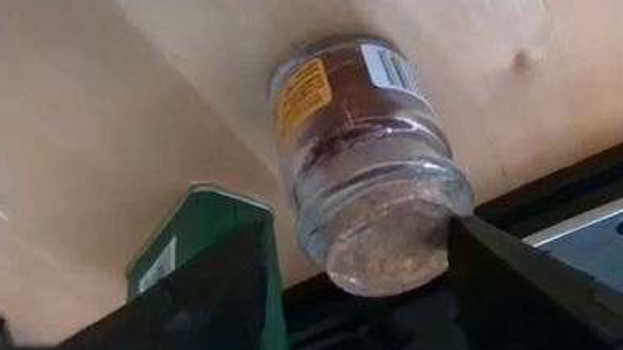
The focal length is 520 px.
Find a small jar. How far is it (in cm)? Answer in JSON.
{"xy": [374, 182], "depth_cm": 10.3}
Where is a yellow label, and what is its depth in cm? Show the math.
Position in the image: (304, 98)
Opposite edges: (277, 118), (325, 74)
Size in pixels = sqrt((325 - 277)^2 + (118 - 74)^2) = 65 px
Real size ≈ 1.7 cm
Distance = focal length * real size / size in pixels = 520 * 1.7 / 65 = 13.6 cm
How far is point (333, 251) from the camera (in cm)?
10.4
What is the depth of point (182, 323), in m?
0.062
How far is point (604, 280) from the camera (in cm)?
20.1
